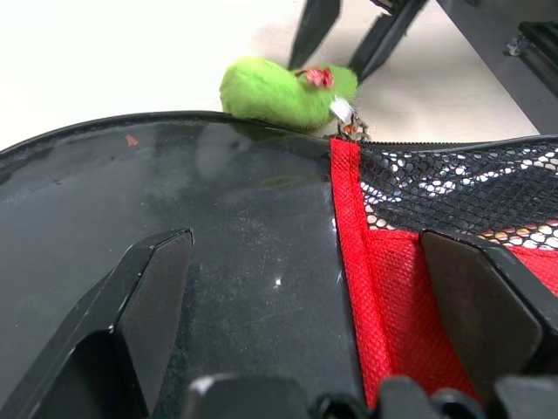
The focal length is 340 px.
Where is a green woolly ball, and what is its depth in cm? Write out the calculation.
Location: (258, 89)
Edge pixels: (284, 125), (290, 72)
Span in the image = √((290 − 284)² + (125 − 72)²) = 53 px
Physical span ≈ 2.3 cm
Depth = focal length × physical span ÷ span in the image = 340 × 2.3 ÷ 53 = 14.8 cm
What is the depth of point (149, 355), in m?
0.068
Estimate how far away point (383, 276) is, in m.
0.105
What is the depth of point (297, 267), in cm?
10.8
